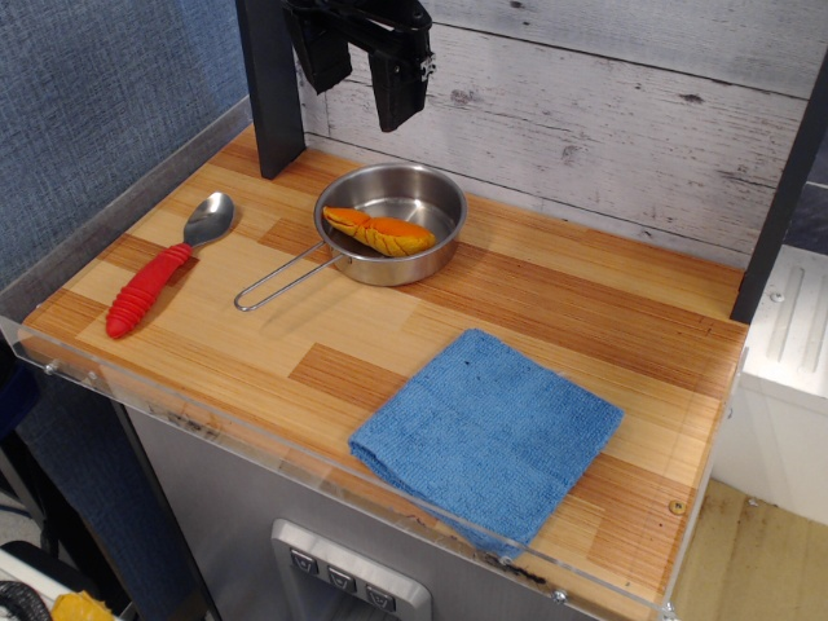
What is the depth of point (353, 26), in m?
0.385
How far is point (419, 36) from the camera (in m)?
0.356
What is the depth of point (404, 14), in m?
0.355
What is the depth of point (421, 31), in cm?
35.0
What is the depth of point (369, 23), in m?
0.385
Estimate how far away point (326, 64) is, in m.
0.426
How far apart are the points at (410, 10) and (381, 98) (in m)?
0.047
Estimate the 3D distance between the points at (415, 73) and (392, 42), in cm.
1.8
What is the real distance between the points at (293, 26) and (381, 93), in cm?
6.4
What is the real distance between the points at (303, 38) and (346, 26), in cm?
3.0
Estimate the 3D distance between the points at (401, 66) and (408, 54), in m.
0.006
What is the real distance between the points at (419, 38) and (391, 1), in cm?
2.4
